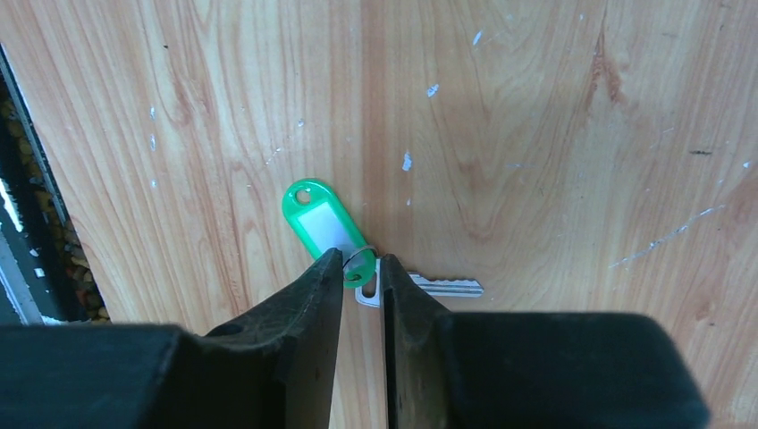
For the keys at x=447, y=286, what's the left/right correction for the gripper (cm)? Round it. Around 4 cm right.
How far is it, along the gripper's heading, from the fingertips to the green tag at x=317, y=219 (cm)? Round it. 1 cm ahead.
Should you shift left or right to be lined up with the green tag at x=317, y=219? The green tag at x=317, y=219? left.
